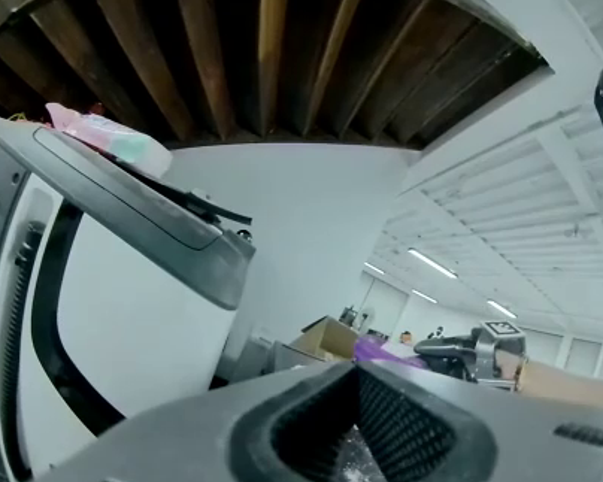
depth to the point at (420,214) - 2.79 metres
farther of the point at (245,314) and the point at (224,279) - the point at (245,314)
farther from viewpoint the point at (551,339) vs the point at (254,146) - the point at (551,339)
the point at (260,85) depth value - 1.03 metres
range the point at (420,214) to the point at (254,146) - 2.33 metres
